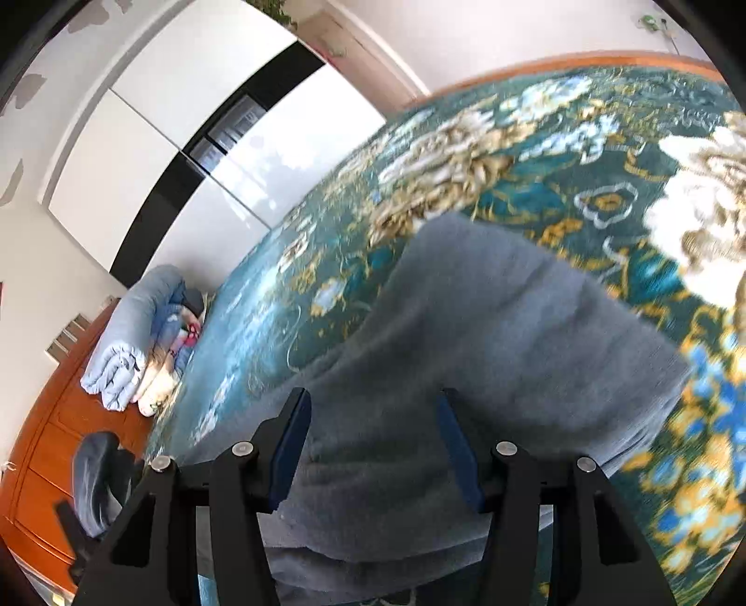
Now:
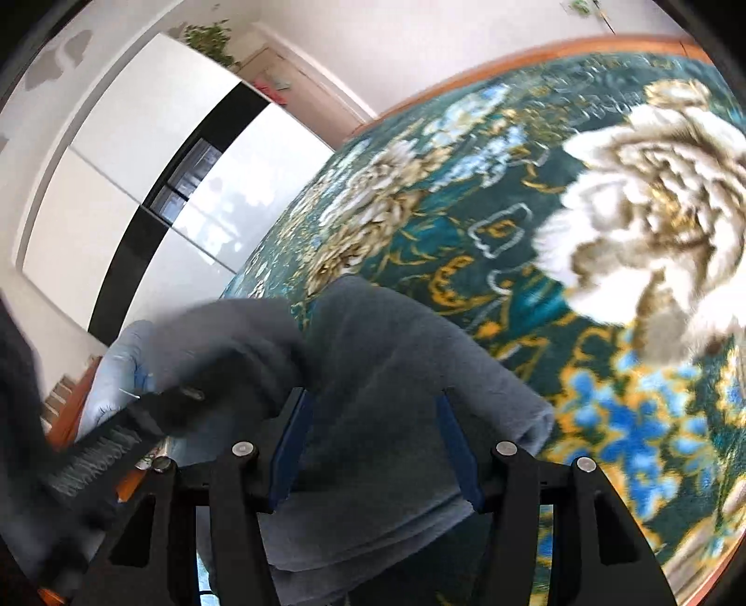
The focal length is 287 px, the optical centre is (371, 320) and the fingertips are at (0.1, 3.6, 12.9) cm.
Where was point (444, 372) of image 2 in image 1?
[584, 323]
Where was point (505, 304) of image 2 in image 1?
[623, 271]
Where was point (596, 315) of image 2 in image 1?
[705, 296]
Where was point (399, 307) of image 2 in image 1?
[526, 250]
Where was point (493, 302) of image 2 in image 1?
[611, 267]
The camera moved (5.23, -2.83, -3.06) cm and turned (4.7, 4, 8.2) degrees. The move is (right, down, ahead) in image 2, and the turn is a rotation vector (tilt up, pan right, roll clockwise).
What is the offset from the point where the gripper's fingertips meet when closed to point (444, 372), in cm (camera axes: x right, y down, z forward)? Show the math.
Match in image 1: (584, 323)
Lens distortion: too large to triangulate
Depth ≈ 13.2 cm
Right of the camera ≈ 3.5 cm
Down from the camera ≈ 2.5 cm
Offset = (right, down, depth) - fingertips = (3.5, 2.5, 13.2) - (0.1, 3.6, 12.9) = (3.4, -1.1, 0.3) cm
Between the fingers? maybe
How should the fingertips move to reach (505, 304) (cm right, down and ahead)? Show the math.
Match in image 1: (623, 271)
Lens distortion: too large to triangulate
Depth ≈ 15.8 cm
Right of the camera ≈ 8.0 cm
Down from the camera ≈ -1.0 cm
Offset = (right, down, depth) - fingertips = (8.0, -1.0, 15.8) - (0.1, 3.6, 12.9) = (7.9, -4.6, 2.9) cm
Between the fingers? no
